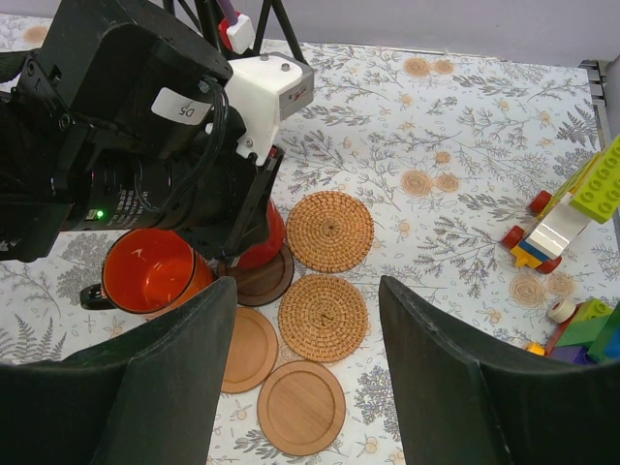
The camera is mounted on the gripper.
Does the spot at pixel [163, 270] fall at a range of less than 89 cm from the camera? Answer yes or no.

Yes.

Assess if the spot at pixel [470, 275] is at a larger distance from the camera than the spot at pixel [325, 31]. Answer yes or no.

No.

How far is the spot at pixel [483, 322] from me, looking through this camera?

42.1 cm.

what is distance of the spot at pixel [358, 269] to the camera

44.7 cm.

